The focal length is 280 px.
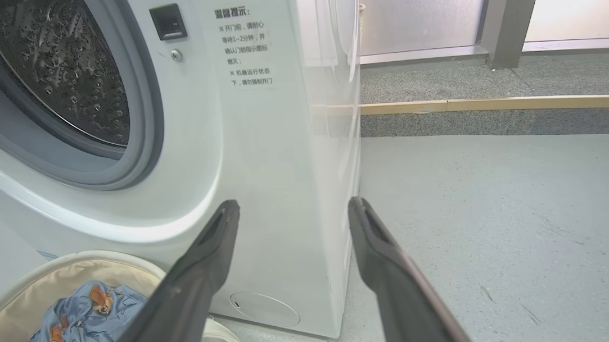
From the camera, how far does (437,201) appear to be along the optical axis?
27.39 inches

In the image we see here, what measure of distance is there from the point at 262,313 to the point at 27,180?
0.412m

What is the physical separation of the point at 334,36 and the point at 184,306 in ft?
0.894

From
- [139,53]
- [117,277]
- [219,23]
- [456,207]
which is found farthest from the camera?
[456,207]

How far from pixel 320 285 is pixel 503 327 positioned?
0.347 meters

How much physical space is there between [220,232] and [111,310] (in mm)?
430

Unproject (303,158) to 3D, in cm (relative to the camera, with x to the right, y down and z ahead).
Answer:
(-0.2, -1.0, 22.0)

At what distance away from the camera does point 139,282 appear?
0.399 m

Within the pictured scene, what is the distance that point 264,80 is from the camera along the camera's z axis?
185mm

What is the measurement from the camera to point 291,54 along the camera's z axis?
17.1cm

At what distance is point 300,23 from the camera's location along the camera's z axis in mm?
161

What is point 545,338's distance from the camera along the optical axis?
43.0 cm

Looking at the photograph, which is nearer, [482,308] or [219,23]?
[219,23]

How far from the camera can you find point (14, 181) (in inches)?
15.40

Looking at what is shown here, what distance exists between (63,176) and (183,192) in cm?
19.4

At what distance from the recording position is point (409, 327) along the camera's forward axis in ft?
0.211

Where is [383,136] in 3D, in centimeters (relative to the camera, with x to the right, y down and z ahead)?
(26.5, -11.9, 95.2)

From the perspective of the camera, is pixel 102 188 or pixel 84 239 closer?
pixel 102 188

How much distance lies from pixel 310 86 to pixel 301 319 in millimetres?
365

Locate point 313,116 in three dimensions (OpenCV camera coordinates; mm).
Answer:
(6, -40, 205)

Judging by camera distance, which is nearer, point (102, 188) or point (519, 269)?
point (102, 188)

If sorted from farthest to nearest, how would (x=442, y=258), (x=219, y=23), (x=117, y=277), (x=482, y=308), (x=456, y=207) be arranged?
1. (x=456, y=207)
2. (x=442, y=258)
3. (x=482, y=308)
4. (x=117, y=277)
5. (x=219, y=23)

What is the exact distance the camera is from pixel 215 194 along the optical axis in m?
0.273
